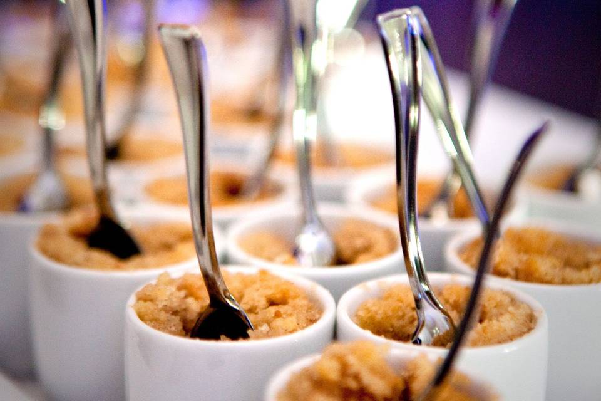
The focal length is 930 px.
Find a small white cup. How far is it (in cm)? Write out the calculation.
Position in the image: (219, 212)
Edges: (118, 192), (295, 200)
Size in pixels = sqrt((295 - 118)^2 + (200 - 192)^2) = 177 px
True size ≈ 7.4 cm
Distance = focal length * true size / size in pixels = 930 * 7.4 / 177 = 38.9 cm
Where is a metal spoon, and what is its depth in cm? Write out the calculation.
Position in the image: (407, 159)
Edges: (395, 11), (427, 342)
Size in pixels = sqrt((427 - 395)^2 + (342 - 11)^2) = 333 px
True size ≈ 9.3 cm
Distance = focal length * true size / size in pixels = 930 * 9.3 / 333 = 26.0 cm
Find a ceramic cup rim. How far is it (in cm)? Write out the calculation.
Position in the image: (249, 344)
Edges: (131, 323), (335, 308)
Size in pixels = sqrt((335 - 131)^2 + (323 - 308)^2) = 205 px
True size ≈ 5.8 cm
Distance = focal length * true size / size in pixels = 930 * 5.8 / 205 = 26.3 cm
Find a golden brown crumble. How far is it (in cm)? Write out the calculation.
Position in the image: (248, 289)
Edges: (135, 302), (321, 310)
Size in pixels = sqrt((321 - 135)^2 + (310 - 302)^2) = 186 px
True size ≈ 5.5 cm
Distance = focal length * true size / size in pixels = 930 * 5.5 / 186 = 27.5 cm
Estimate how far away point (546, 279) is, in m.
0.294
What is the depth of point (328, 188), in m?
0.426
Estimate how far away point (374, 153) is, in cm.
49.2
